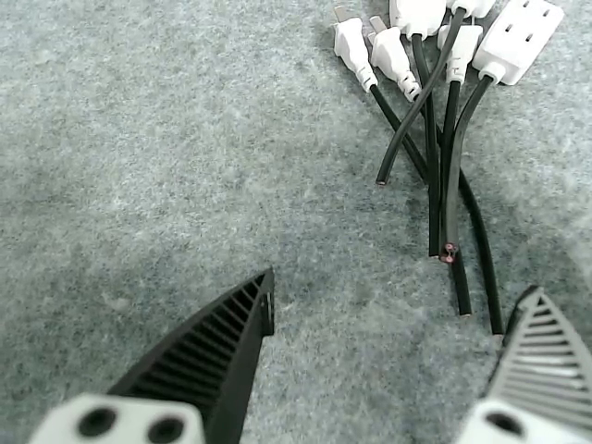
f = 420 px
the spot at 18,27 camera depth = 25 cm
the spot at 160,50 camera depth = 25 cm
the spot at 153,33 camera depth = 25 cm
